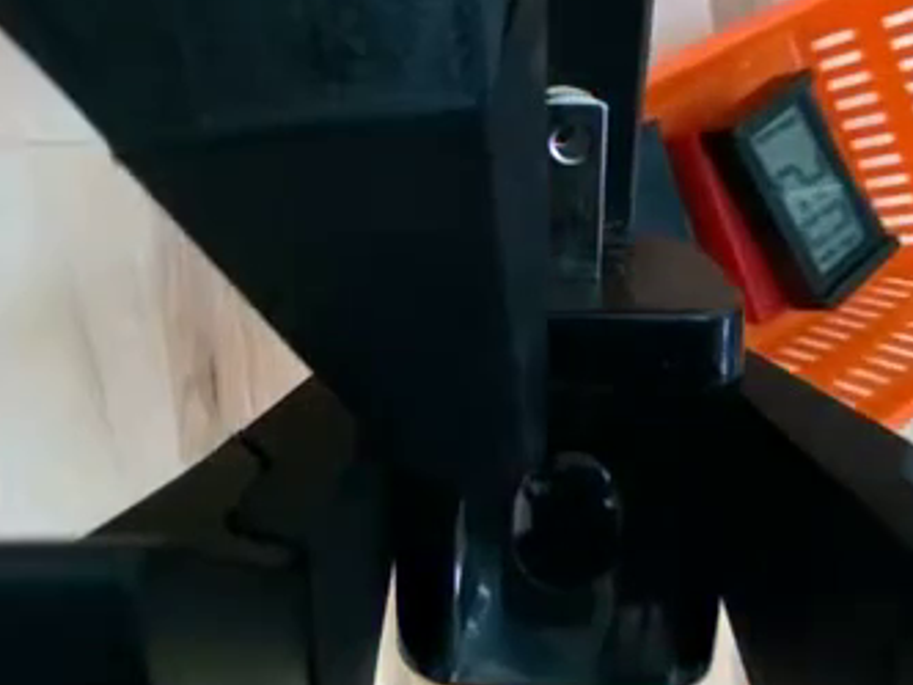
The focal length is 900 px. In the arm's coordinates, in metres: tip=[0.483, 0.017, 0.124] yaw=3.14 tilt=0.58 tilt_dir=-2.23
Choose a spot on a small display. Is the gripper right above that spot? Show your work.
Small display: pixel (809, 207)
Spot straight below the gripper: (310, 326)
Offset right in the image ≈ 0.136 m
Offset up in the image ≈ 0.033 m
Image right, in the arm's axes = (cos(yaw), sin(yaw)) = (cos(3.14), sin(3.14)) = (-1.000, 0.002)
Image up, in the arm's axes = (-sin(yaw), cos(yaw)) = (-0.002, -1.000)
Move = offset right × image right + offset up × image up = 0.136 × (-1.000, 0.002) + 0.033 × (-0.002, -1.000) = (-0.136, -0.033) m
New position = tip + move = (0.483, 0.017) + (-0.136, -0.033) = (0.347, -0.016) m
Length of the move = √((-0.136)² + (-0.033)²) = 0.140 m
Lined up (within 0.02 m)? 0.140 ≥ 0.02, so no
